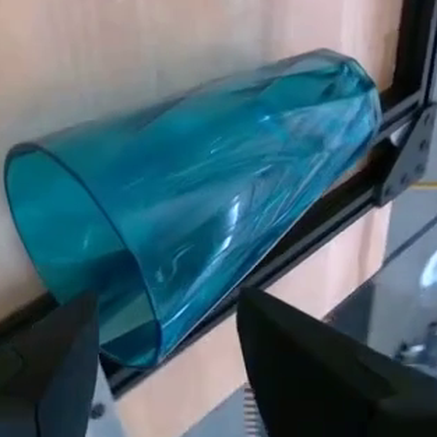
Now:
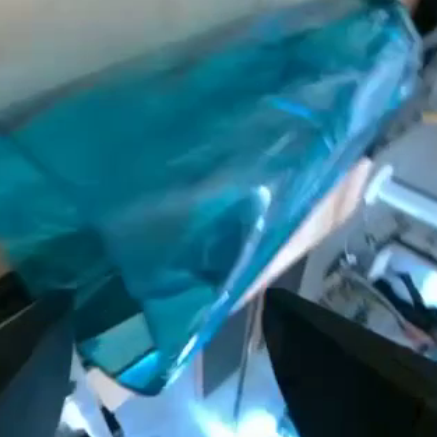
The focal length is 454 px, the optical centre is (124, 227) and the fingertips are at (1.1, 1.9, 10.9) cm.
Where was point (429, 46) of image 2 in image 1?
[410, 103]
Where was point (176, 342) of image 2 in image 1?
[168, 311]
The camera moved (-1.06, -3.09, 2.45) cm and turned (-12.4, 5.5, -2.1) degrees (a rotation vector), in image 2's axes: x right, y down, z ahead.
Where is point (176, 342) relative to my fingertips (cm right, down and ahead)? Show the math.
Same point in image 1: (168, 311)
Lens distortion: small
Without the rotation = (168, 311) rotated by (12.4, -5.5, 2.1) degrees = (123, 212)
Shift in y = 212 - 342 = -130 px
Pixels from centre = 212 - 227 = -15 px
Depth = (focal length · move down - pixels from centre · move ahead) / shift = (454 · (-3.09) - (-15) · 2.45) / (-130) = (-1402.86 - (-36.75)) / (-130) = -1366.11 / (-130) = 10.5 cm
Right of the camera = (x - centre x) · depth / focal length = (176 - 124) · 10.5 / 454 = 1.2 cm
Down from the camera = (y - centre y) · depth / focal length = (342 - 227) · 10.5 / 454 = 2.7 cm
Offset = (right, down, depth) - fingertips = (1.2, 2.7, 10.5) - (1.1, 1.9, 10.9) = (0.1, 0.8, -0.4) cm
Is that point where the fingertips would close? yes
